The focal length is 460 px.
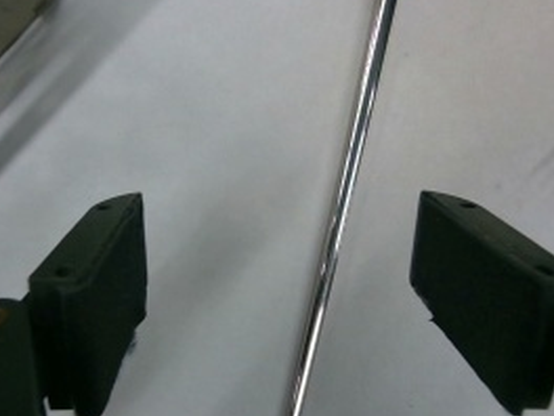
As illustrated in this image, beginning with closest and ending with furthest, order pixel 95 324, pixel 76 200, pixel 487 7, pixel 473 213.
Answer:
pixel 95 324 < pixel 473 213 < pixel 76 200 < pixel 487 7

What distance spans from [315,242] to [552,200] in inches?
3.42

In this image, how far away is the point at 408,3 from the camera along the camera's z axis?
162 millimetres

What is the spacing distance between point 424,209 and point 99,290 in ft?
0.221

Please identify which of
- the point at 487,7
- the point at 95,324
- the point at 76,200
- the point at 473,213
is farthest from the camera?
the point at 487,7

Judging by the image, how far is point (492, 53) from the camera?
166 millimetres

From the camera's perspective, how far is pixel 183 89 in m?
0.151

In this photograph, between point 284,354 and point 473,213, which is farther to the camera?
point 284,354

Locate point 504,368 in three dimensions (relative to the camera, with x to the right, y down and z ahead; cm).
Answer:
(3.8, 2.7, 7.9)

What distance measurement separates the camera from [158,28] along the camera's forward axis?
0.150 m

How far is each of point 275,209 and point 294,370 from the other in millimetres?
54

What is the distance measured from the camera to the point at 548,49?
0.555 ft

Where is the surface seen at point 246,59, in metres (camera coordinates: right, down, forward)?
(-0.011, -0.051, 0.154)

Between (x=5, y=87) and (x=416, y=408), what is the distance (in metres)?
0.175

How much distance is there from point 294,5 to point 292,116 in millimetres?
39

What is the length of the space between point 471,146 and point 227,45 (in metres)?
0.092

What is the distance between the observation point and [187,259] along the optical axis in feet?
0.494

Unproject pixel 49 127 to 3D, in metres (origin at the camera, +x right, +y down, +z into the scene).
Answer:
(-0.076, -0.027, 0.145)

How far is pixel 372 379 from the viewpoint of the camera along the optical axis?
15.8 cm

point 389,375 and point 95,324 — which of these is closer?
point 95,324

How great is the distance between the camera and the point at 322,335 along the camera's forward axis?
156 millimetres

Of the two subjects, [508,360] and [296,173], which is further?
[296,173]

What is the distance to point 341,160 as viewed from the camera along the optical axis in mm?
158
